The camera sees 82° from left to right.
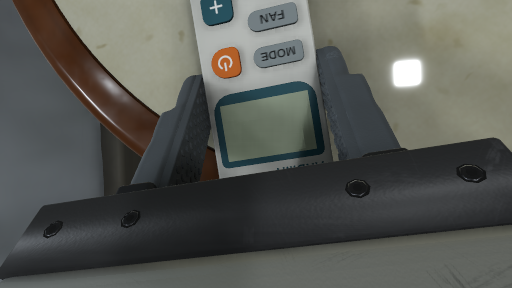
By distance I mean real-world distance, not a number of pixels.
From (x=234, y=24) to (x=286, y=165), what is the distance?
0.232 feet

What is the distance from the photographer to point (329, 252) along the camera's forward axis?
0.166 feet

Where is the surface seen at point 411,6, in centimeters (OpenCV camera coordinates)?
(8.5, -7.6, 16.3)

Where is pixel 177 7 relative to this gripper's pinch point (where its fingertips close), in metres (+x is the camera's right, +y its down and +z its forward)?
(-0.052, -0.053, 0.036)

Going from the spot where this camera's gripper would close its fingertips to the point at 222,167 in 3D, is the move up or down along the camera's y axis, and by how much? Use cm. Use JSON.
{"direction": "down", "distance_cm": 4.4}

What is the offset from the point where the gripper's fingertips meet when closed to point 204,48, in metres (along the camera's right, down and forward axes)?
(-0.028, -0.013, -0.006)

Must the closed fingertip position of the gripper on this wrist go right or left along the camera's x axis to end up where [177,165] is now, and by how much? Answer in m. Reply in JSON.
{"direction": "left", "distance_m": 0.030}

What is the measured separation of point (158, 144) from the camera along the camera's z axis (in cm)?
10.9

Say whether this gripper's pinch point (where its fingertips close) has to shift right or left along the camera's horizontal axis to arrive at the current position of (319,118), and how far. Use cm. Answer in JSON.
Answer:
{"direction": "right", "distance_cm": 2.6}

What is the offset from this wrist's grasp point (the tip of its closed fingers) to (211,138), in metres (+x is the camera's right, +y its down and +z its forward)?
(-0.031, 0.029, 0.036)

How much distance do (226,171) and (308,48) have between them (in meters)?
0.069

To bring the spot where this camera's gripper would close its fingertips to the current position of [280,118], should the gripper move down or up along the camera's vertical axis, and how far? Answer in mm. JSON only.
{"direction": "down", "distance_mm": 21}

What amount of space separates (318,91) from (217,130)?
0.051 m

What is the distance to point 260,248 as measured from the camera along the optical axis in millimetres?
55

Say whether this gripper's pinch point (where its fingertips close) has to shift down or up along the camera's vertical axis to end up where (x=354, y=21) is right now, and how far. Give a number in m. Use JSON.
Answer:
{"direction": "up", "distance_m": 0.037}

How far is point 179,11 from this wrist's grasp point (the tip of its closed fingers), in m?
0.080

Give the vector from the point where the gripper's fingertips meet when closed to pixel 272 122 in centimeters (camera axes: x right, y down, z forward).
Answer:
(0.5, 2.3, -1.1)

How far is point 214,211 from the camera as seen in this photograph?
0.064 meters

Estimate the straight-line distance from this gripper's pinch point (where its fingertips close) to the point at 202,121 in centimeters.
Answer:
3.8

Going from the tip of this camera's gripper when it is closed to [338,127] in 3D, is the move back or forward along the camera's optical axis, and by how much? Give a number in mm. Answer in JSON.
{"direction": "back", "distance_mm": 51}
